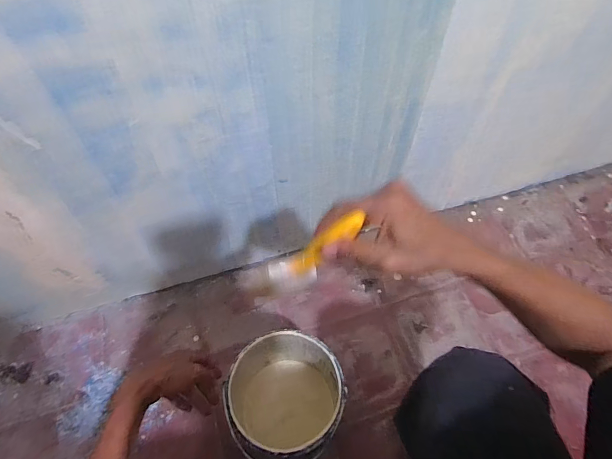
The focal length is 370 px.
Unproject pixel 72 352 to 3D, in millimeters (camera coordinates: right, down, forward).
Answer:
(-476, 250, 764)

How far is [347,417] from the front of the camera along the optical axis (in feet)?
2.29

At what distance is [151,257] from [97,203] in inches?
6.88

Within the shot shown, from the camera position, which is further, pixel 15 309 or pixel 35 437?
pixel 15 309

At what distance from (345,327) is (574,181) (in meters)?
0.78

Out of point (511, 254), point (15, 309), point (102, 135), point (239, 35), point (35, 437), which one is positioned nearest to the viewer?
point (239, 35)

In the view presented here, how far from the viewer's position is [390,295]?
2.820 ft

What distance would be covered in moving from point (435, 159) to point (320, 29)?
414 mm

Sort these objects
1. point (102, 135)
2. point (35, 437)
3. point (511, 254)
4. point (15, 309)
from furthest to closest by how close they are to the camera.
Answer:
point (511, 254)
point (15, 309)
point (35, 437)
point (102, 135)

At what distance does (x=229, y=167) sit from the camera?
0.64m

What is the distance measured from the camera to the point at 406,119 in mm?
681

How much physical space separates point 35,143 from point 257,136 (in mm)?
304

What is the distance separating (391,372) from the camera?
0.76 metres

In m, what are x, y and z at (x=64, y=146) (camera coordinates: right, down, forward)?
(-0.331, -0.114, 0.513)

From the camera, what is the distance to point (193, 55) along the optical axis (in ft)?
1.56

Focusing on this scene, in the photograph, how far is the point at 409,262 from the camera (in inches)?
12.67

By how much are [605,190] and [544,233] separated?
26.5 cm

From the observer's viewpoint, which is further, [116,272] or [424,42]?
[116,272]

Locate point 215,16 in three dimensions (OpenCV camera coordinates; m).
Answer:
(-0.107, -0.253, 0.446)

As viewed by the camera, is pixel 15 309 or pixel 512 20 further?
pixel 15 309

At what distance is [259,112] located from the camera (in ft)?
1.89

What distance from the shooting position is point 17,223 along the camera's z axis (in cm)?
58.7

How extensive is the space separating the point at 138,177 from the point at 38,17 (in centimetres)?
24.6
